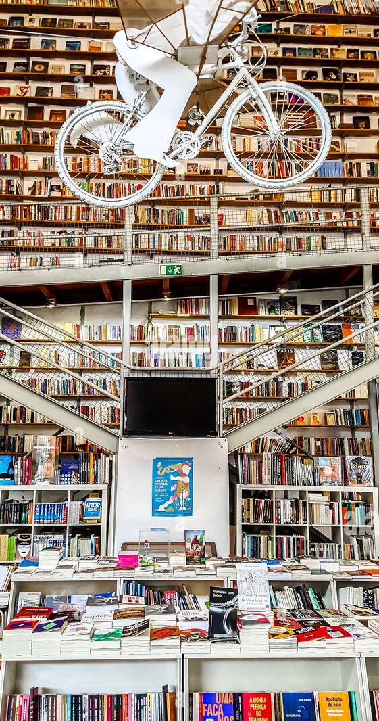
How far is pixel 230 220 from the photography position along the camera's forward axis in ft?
24.5

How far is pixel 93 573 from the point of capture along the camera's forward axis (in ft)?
10.7

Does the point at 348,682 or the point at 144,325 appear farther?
the point at 144,325

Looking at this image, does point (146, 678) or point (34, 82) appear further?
point (34, 82)

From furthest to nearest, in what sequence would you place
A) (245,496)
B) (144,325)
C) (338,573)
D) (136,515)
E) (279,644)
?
(144,325) → (245,496) → (136,515) → (338,573) → (279,644)

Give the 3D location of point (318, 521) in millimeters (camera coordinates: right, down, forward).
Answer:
(1255, 1569, 5785)

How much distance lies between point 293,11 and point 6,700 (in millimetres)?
8302

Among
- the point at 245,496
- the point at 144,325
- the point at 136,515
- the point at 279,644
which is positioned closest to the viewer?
the point at 279,644

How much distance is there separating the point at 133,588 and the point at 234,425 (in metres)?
3.89

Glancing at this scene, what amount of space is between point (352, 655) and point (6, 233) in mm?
6059

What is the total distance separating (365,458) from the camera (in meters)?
6.56

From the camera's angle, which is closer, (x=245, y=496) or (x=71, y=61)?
(x=245, y=496)

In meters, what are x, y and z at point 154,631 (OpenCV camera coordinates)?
(-0.14, 1.06, 2.31)

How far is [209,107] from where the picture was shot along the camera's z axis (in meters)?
3.61

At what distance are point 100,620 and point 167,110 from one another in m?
2.44

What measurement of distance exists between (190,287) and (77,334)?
1.44 metres

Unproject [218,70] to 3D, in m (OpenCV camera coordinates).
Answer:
(0.16, -1.57, 3.31)

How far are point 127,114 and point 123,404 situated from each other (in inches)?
97.3

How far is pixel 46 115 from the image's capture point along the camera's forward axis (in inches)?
296

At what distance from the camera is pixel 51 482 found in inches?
234

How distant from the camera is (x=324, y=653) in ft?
7.26

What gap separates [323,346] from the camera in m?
7.08

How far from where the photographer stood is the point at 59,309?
737 cm
